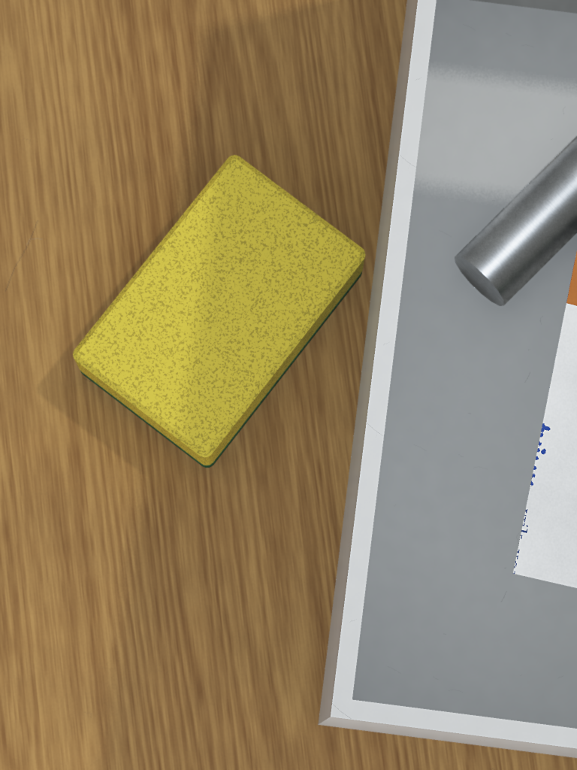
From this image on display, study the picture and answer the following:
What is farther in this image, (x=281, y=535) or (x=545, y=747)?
(x=281, y=535)

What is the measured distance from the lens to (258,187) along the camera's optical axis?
79.7 cm

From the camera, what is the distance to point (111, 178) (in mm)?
831

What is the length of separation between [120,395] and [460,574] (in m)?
0.148

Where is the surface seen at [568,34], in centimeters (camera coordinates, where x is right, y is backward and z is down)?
(11.3, -84.0, -14.1)

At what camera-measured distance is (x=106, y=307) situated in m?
0.822

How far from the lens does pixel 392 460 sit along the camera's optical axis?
0.809 m

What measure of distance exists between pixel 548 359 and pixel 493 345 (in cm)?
2.2

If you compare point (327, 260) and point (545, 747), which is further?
point (327, 260)

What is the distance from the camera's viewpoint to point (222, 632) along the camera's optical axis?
0.800 metres

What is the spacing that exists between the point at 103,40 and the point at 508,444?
23.0 cm

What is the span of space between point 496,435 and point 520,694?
10.0cm

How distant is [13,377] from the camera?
2.678 ft

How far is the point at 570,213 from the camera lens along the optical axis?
80.2cm

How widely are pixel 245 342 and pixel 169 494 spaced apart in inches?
2.73

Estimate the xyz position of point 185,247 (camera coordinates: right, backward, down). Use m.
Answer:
(-0.039, -0.793, -0.052)

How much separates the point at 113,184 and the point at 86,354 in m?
0.082

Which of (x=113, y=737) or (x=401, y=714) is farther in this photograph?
(x=113, y=737)

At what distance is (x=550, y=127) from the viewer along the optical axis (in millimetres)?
833

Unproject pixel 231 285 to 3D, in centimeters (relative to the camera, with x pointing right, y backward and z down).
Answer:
(-2.2, -79.1, -3.8)

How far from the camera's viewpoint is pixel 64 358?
2.683 ft
